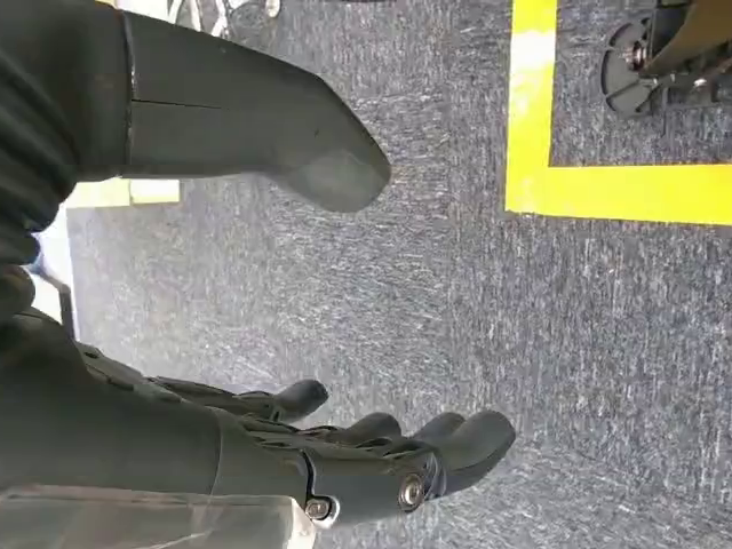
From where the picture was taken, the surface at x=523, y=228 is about 66 centimetres away.
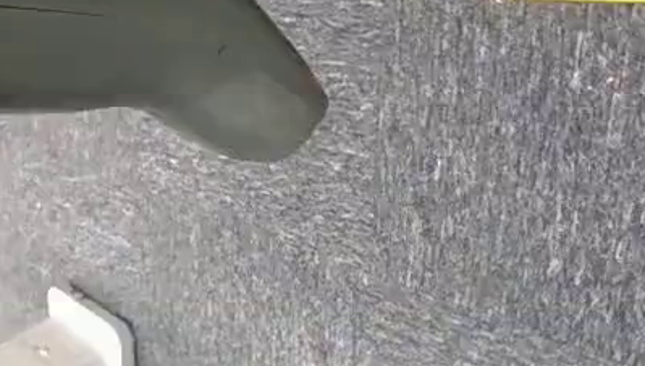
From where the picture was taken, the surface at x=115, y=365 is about 121 centimetres away.
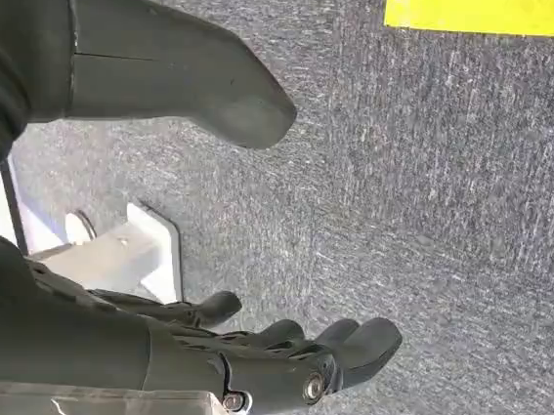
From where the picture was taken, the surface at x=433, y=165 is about 64 centimetres away.
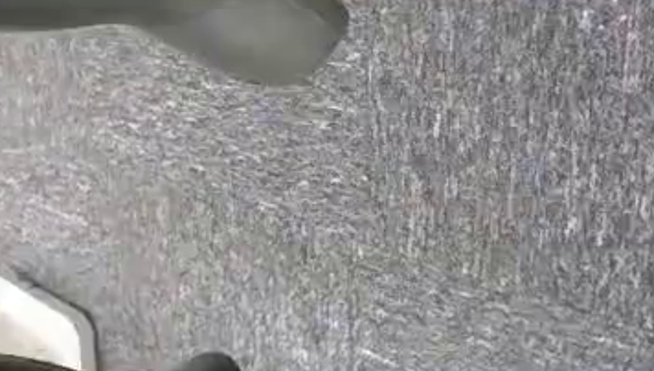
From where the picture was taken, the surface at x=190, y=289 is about 103 centimetres away.
